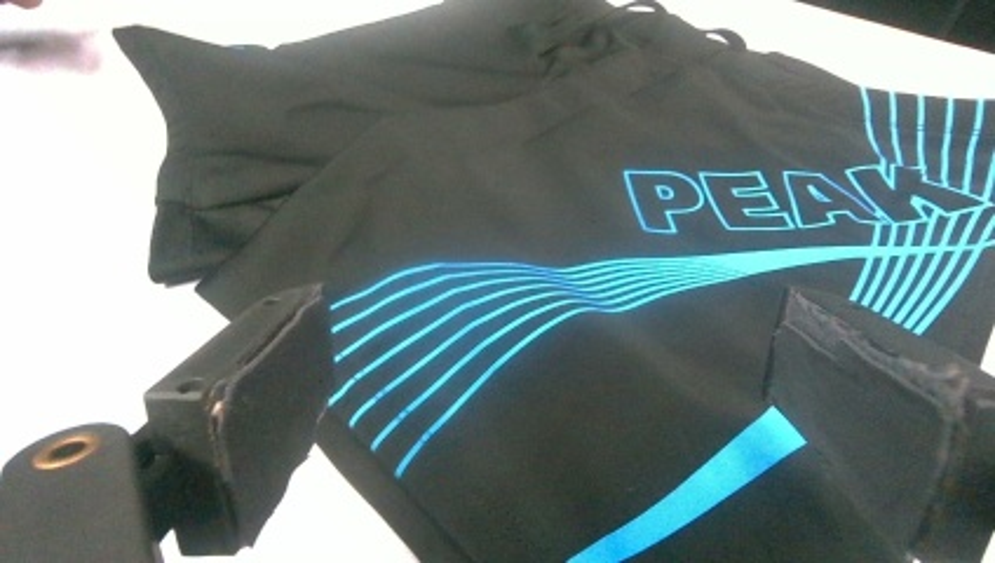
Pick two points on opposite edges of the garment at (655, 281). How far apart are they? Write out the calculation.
Real span ≈ 28.1 cm
Edge pixels: (200, 281), (984, 281)
Apparent span = 984 − 200 = 784 px
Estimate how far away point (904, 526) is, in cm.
6.2
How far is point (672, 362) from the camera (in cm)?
16.3
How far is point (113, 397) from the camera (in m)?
0.158
